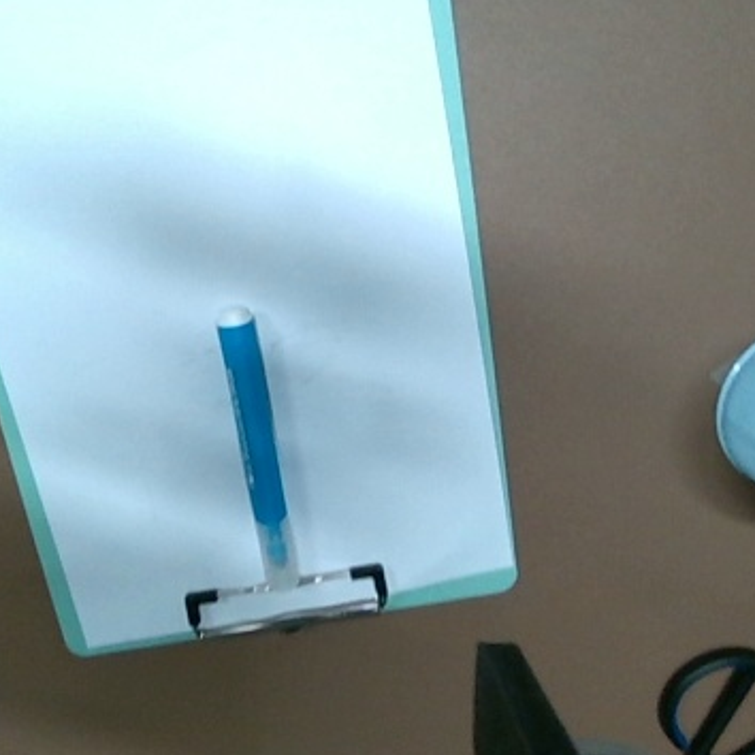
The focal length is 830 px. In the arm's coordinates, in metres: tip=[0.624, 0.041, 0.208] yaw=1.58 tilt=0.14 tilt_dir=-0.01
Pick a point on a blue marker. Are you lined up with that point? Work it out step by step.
Blue marker: pixel (239, 346)
Going straight down, the gripper lands at: (266, 385)
Offset right in the picture ≈ -0.010 m
Offset up in the picture ≈ 0.018 m
Picture right, in the arm's axes = (cos(yaw), sin(yaw)) = (cos(1.58), sin(1.58)) = (-0.009, 1.000)
Picture up, in the arm's axes = (-sin(yaw), cos(yaw)) = (-1.000, -0.009)
Move = offset right · picture right + offset up · picture up = -0.010 · (-0.009, 1.000) + 0.018 · (-1.000, -0.009) = (-0.018, -0.010) m
Target = tip + move = (0.624, 0.041) + (-0.018, -0.010) = (0.606, 0.031) m
Length of the move = √((-0.018)² + (-0.010)²) = 0.021 m
Lined up (within 0.02 m)? 0.021 ≥ 0.02, so no
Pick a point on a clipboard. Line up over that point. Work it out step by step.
Clipboard: pixel (178, 124)
Going straight down, the gripper lands at: (266, 385)
Offset right in the picture ≈ -0.034 m
Offset up in the picture ≈ 0.108 m
Picture right, in the arm's axes = (cos(yaw), sin(yaw)) = (cos(1.58), sin(1.58)) = (-0.009, 1.000)
Picture up, in the arm's axes = (-sin(yaw), cos(yaw)) = (-1.000, -0.009)
Move = offset right · picture right + offset up · picture up = -0.034 · (-0.009, 1.000) + 0.108 · (-1.000, -0.009) = (-0.108, -0.035) m
Target = tip + move = (0.624, 0.041) + (-0.108, -0.035) = (0.516, 0.006) m
Length of the move = √((-0.108)² + (-0.035)²) = 0.114 m
Lined up before the move (within 0.02 m)? 0.114 ≥ 0.02, so no
